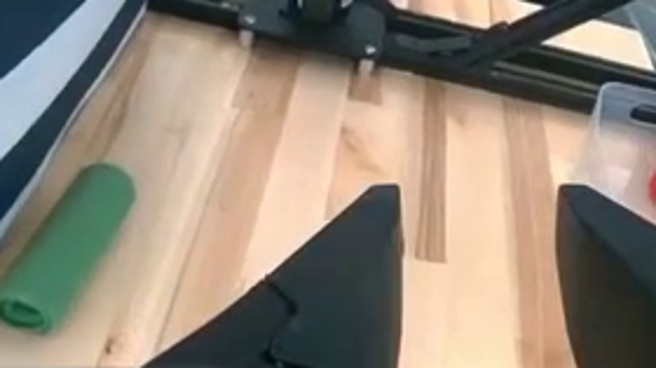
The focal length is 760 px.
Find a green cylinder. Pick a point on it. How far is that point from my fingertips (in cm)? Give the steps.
Where the fingertips would meet: pixel (490, 220), depth ≈ 11.0 cm
Green cylinder: pixel (48, 277), depth ≈ 40.9 cm
Forward = object depth - fingertip depth = 40.9 - 11.0 = 29.9 cm
Right of the fingertips ≈ -21.2 cm
Down from the fingertips ≈ 8.4 cm
Distance = sqrt(forward^2 + right^2 + down^2) = sqrt(29.9^2 + (-21.2)^2 + 8.4^2) = 37.6 cm
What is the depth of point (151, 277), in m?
0.46
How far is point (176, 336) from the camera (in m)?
0.43
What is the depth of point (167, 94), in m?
0.59
